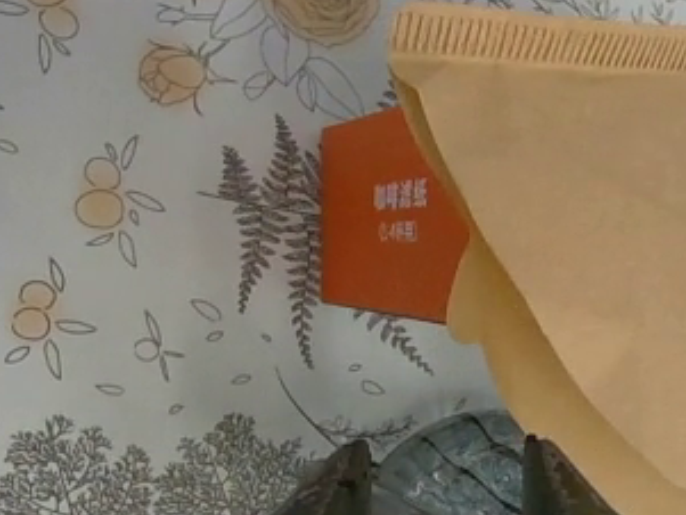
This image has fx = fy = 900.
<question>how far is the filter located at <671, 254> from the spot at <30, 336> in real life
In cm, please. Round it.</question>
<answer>approximately 18 cm</answer>
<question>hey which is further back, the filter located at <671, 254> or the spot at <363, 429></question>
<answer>the spot at <363, 429></answer>
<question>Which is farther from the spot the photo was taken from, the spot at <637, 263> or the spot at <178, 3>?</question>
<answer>the spot at <178, 3></answer>
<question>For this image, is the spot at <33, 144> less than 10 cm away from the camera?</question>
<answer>no</answer>
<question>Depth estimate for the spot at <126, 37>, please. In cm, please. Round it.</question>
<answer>approximately 27 cm</answer>
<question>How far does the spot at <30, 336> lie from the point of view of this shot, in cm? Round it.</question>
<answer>approximately 25 cm</answer>
